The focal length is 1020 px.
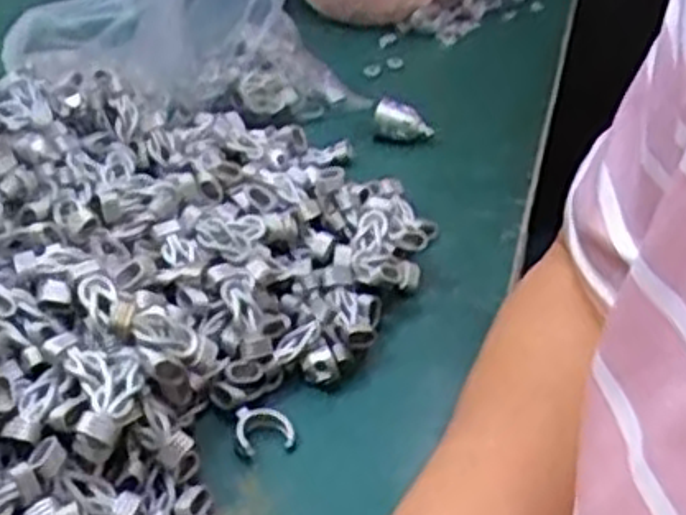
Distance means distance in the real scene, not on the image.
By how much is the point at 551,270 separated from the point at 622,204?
68 millimetres

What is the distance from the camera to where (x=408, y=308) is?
507 mm

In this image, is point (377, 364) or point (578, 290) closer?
point (578, 290)

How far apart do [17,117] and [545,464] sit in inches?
13.66

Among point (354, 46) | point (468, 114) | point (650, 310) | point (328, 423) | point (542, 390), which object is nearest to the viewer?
point (650, 310)

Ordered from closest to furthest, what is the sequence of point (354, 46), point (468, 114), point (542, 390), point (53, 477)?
point (542, 390)
point (53, 477)
point (468, 114)
point (354, 46)

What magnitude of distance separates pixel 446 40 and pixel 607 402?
510 millimetres

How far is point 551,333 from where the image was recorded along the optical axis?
0.339 metres

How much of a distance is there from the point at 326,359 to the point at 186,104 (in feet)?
0.726

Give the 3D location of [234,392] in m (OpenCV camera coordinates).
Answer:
(-0.048, 0.060, 0.449)

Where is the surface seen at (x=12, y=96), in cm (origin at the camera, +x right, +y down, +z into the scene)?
(-16.9, -8.2, 53.0)

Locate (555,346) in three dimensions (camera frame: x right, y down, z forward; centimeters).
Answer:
(7.0, 2.9, 33.3)

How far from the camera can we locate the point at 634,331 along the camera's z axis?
0.858ft

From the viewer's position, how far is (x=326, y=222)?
520 millimetres

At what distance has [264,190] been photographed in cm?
51.3

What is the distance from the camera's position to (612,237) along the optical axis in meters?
0.311

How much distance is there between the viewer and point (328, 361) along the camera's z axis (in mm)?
455

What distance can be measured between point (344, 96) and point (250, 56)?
2.77 inches

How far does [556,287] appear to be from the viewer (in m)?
0.357

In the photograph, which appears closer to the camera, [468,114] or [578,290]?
[578,290]

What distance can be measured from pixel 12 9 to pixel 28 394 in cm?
50.6

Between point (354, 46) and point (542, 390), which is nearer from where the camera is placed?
point (542, 390)

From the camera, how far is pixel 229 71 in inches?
24.64
